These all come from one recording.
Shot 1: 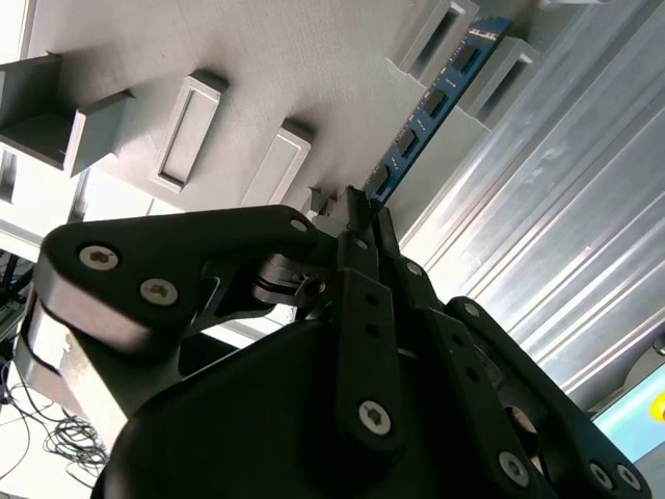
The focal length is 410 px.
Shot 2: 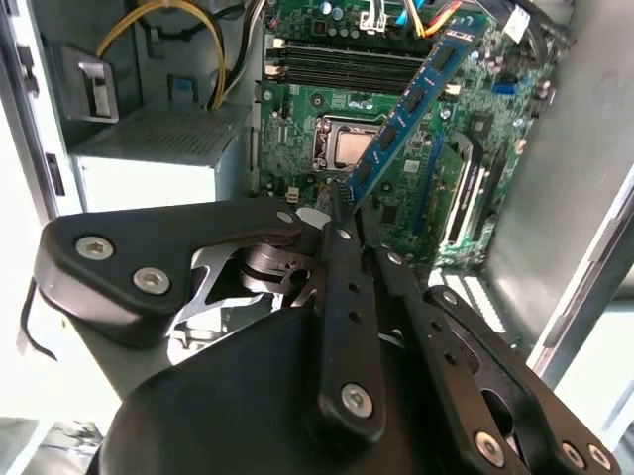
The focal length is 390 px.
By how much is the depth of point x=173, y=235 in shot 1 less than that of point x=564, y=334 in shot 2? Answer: 17.9 cm
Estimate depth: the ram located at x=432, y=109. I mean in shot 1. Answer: 15.6 cm
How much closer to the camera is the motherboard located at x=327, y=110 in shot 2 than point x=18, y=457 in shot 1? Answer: 122.1 cm
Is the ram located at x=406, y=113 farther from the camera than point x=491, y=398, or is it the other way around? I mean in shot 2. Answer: The ram located at x=406, y=113
